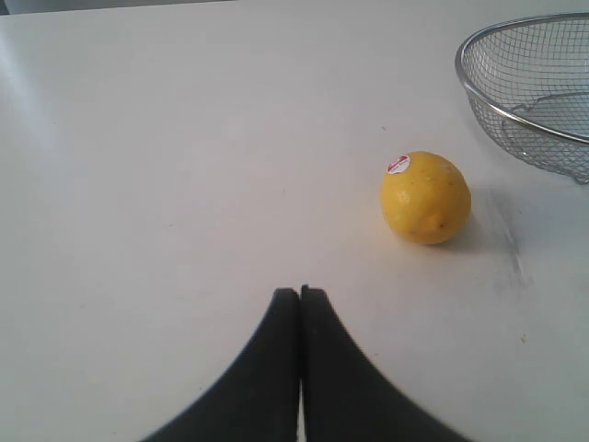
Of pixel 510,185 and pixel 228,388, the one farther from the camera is pixel 510,185.
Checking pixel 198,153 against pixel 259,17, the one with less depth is pixel 198,153.
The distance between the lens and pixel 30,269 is 11.3 inches.
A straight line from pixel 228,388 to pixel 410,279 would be 8.7 inches long.
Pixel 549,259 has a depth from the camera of 11.4 inches.
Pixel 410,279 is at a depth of 10.9 inches.
